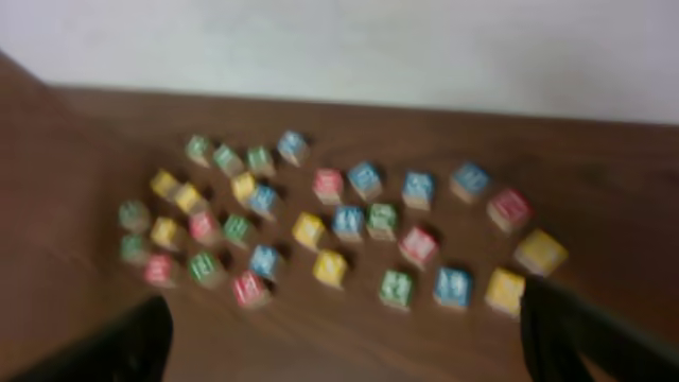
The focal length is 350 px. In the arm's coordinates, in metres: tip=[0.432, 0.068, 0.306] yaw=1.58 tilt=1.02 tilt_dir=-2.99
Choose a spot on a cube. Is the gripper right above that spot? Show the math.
Cube: at (541, 254)
Where the gripper would land: below the picture
Offset right in the picture ≈ 0.151 m
Offset up in the picture ≈ 0.114 m
Picture right, in the arm's axes = (cos(yaw), sin(yaw)) = (cos(1.58), sin(1.58)) = (-0.009, 1.000)
Picture up, in the arm's axes = (-sin(yaw), cos(yaw)) = (-1.000, -0.009)
Move = offset right · picture right + offset up · picture up = 0.151 · (-0.009, 1.000) + 0.114 · (-1.000, -0.009) = (-0.115, 0.150) m
New position = tip + move = (0.432, 0.068) + (-0.115, 0.150) = (0.317, 0.218) m
Length of the move = √((-0.115)² + 0.150²) = 0.189 m
Lined up (within 0.02 m)? 0.189 ≥ 0.02, so no
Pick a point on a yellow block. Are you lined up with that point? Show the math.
Yellow block: at (503, 295)
Where the gripper would land: below the picture
Offset right in the picture ≈ 0.107 m
Offset up in the picture ≈ 0.075 m
Picture right, in the arm's axes = (cos(yaw), sin(yaw)) = (cos(1.58), sin(1.58)) = (-0.009, 1.000)
Picture up, in the arm's axes = (-sin(yaw), cos(yaw)) = (-1.000, -0.009)
Move = offset right · picture right + offset up · picture up = 0.107 · (-0.009, 1.000) + 0.075 · (-1.000, -0.009) = (-0.076, 0.106) m
New position = tip + move = (0.432, 0.068) + (-0.076, 0.106) = (0.356, 0.174) m
Length of the move = √((-0.076)² + 0.106²) = 0.130 m
Lined up (within 0.02 m)? 0.130 ≥ 0.02, so no
